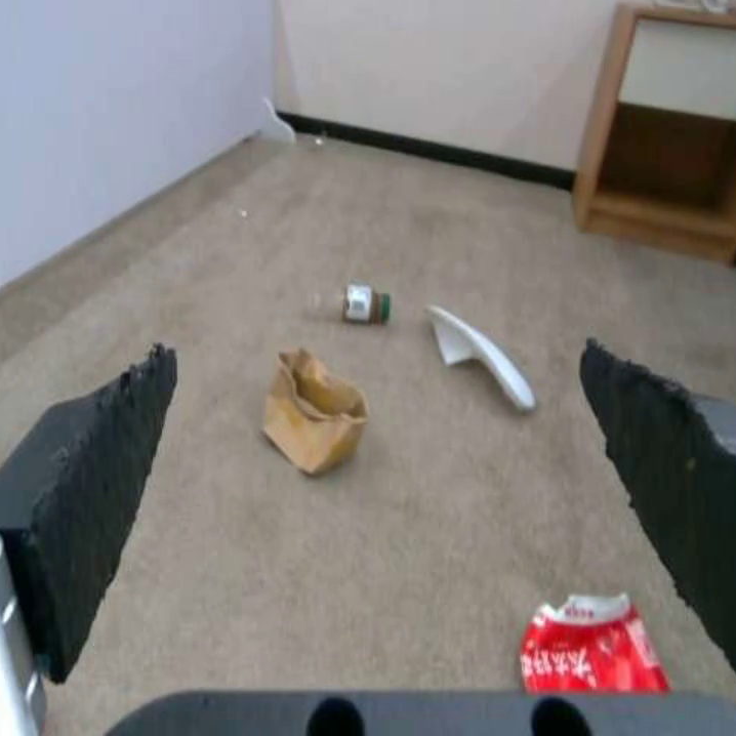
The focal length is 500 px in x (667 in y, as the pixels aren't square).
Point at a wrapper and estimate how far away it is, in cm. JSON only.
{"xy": [590, 650], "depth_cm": 53.2}
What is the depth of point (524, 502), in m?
0.712
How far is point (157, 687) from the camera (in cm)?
50.0
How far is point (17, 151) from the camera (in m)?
0.940
